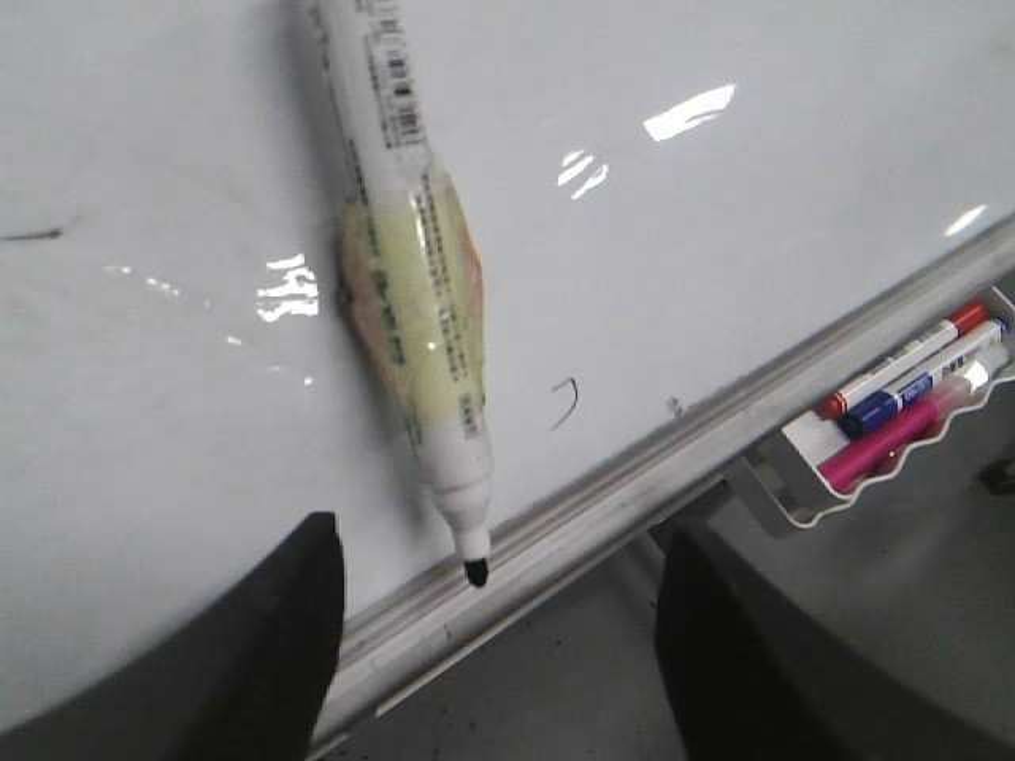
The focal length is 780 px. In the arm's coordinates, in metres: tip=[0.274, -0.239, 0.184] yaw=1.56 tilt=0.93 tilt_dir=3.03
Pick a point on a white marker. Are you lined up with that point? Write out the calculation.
White marker: at (409, 262)
Spot straight below the gripper: (444, 678)
Gap right in the picture ≈ -0.019 m
Gap up in the picture ≈ 0.063 m
Picture right, in the arm's axes = (cos(yaw), sin(yaw)) = (cos(1.56), sin(1.56)) = (0.011, 1.000)
Picture up, in the arm's axes = (-sin(yaw), cos(yaw)) = (-1.000, 0.011)
Move = gap right × picture right + gap up × picture up = -0.019 × (0.011, 1.000) + 0.063 × (-1.000, 0.011) = (-0.063, -0.018) m
Target = tip + move = (0.274, -0.239) + (-0.063, -0.018) = (0.211, -0.257) m
Length of the move = √((-0.063)² + (-0.018)²) = 0.066 m
Lined up (within 0.02 m)? 0.066 ≥ 0.02, so no
